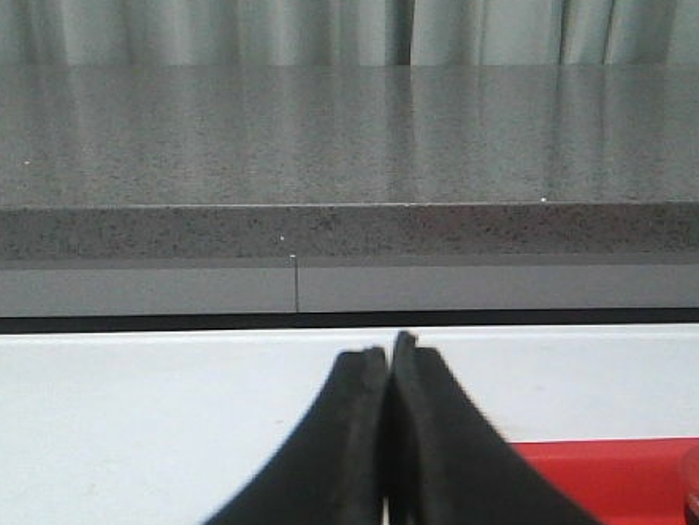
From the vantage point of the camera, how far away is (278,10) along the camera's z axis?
3.596ft

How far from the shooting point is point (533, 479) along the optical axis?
0.08 m

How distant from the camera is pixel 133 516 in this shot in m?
0.41

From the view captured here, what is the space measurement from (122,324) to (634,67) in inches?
31.24

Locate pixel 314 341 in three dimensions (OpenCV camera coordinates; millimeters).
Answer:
(-25, 57, 562)

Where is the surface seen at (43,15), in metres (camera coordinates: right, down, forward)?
(-0.443, -0.359, 1.141)

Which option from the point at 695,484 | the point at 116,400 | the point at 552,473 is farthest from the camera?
the point at 116,400

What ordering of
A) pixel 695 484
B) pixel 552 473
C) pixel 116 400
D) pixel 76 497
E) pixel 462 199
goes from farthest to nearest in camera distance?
pixel 462 199 → pixel 116 400 → pixel 76 497 → pixel 552 473 → pixel 695 484

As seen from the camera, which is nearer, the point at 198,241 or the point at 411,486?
the point at 411,486

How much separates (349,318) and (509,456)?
1.659 feet

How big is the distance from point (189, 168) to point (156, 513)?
0.30m

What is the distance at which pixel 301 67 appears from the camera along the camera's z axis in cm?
109.9

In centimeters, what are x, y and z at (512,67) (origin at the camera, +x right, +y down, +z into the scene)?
(22.9, -27.4, 107.0)

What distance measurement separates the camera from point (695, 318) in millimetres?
579

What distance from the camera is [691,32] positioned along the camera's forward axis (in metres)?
1.14

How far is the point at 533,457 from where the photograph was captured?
387 millimetres

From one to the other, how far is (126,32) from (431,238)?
0.78 meters

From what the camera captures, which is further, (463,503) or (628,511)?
(628,511)

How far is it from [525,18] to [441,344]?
699mm

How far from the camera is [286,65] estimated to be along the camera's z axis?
1.12m

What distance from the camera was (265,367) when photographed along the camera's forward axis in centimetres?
53.2

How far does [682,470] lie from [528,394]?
19.0cm

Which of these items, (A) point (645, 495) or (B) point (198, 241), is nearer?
(A) point (645, 495)
